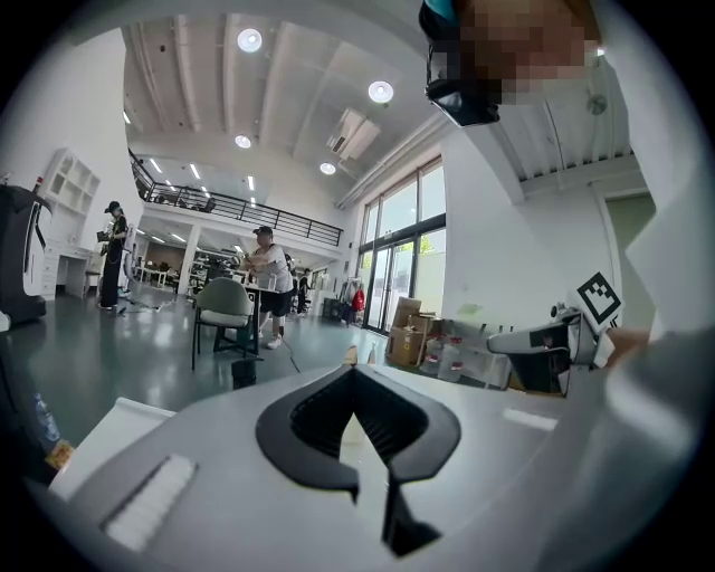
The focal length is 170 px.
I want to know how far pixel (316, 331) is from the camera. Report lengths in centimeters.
363.0 cm

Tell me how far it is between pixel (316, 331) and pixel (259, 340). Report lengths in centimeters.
155.2 cm

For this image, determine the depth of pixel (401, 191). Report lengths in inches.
181.5 in

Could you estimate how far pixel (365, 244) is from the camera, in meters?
5.794 m

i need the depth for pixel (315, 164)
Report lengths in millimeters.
5886 mm

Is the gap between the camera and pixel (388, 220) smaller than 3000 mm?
Nope

